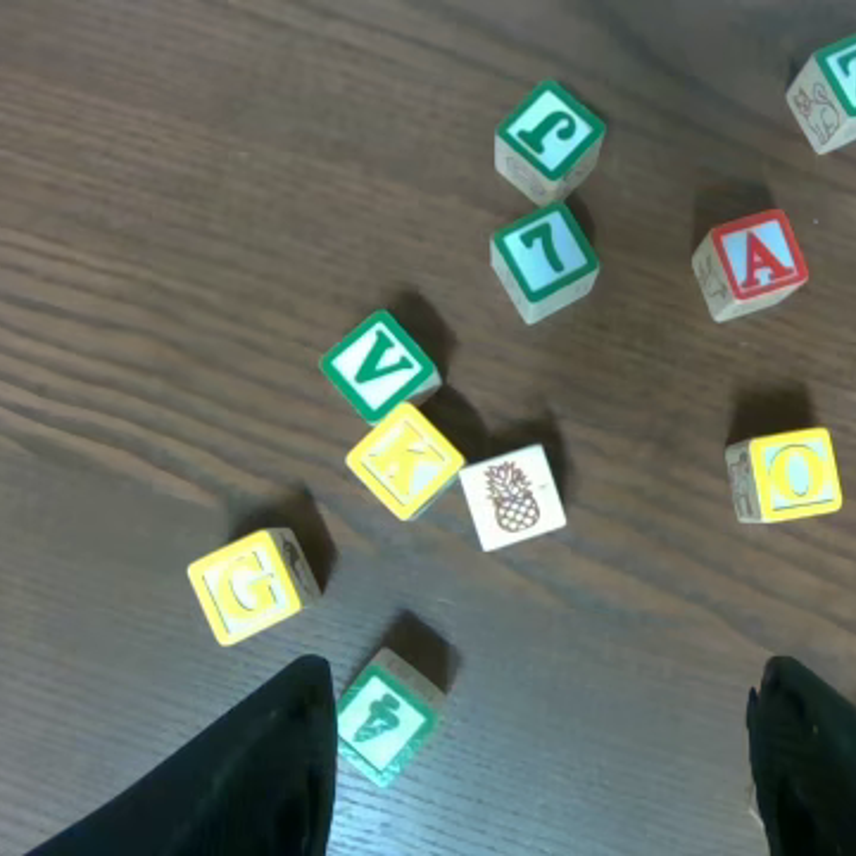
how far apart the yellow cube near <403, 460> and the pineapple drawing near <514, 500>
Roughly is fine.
about 4 cm
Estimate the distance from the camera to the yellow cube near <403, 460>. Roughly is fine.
about 26 cm
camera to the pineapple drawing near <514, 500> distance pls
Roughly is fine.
about 26 cm
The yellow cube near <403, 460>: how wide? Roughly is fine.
about 3 cm
